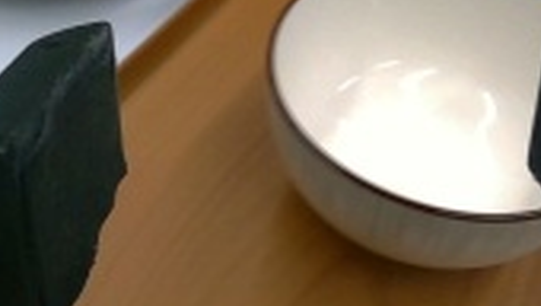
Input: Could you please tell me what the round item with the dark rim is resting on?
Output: The bowl is resting on a brown, wood-like surface.
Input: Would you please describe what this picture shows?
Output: The picture shows a pale bowl with a dark rim on a brown wood-grain surface, with dark gripper fingers at the left and right edges.
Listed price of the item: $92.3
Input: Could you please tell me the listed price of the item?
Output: The listed price of the item is $92.3.
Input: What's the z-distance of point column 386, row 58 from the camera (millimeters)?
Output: 266 mm
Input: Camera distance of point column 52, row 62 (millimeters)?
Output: 91 mm
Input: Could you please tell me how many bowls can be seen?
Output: One bowl.
